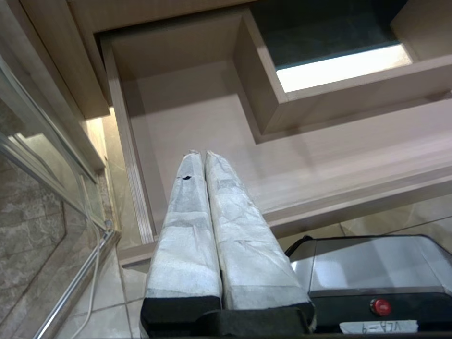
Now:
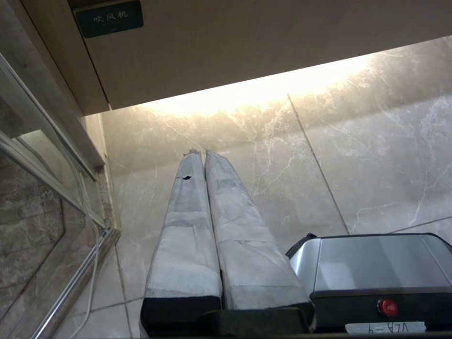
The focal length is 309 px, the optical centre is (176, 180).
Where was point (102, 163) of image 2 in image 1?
[103, 166]
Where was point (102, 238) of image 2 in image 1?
[103, 240]
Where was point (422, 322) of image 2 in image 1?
[414, 321]
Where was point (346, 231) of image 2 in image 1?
[342, 233]
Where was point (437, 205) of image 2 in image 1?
[431, 206]
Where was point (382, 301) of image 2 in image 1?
[375, 301]
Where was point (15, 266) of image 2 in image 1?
[17, 268]
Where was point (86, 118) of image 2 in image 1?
[87, 122]
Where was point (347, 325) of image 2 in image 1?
[341, 324]
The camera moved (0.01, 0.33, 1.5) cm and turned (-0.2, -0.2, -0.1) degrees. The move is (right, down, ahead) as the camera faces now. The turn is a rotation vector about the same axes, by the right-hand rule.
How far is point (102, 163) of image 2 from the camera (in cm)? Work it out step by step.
Same point in image 1: (103, 166)
Lens distortion: small
Corrected for the turn = (103, 166) rotated by (0.2, 0.2, 0.1) degrees = (104, 165)
Shift in x = 104 - 102 = 2 px, too small to triangulate
Estimated depth: about 79.6 cm
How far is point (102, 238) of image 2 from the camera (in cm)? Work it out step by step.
Same point in image 1: (103, 240)
Lens distortion: small
Corrected for the turn = (103, 240) rotated by (0.2, 0.2, 0.1) degrees = (104, 239)
Shift in x = 104 - 102 = 2 px, too small to triangulate
Estimated depth: about 73.4 cm
